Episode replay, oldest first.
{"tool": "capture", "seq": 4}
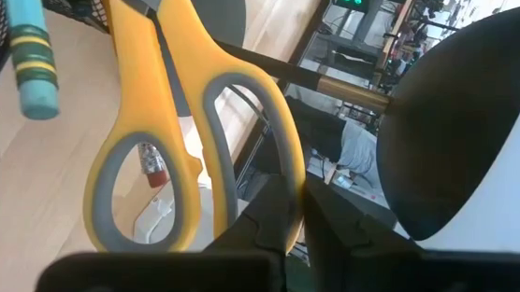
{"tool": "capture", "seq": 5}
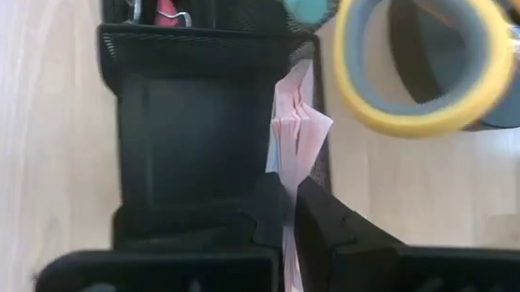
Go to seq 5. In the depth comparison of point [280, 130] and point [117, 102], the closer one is point [280, 130].
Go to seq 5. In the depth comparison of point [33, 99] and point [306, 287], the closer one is point [306, 287].
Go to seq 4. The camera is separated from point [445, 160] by 0.18 meters.
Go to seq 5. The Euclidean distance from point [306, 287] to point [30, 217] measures 0.15 meters.
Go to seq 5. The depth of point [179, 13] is 0.18 meters.
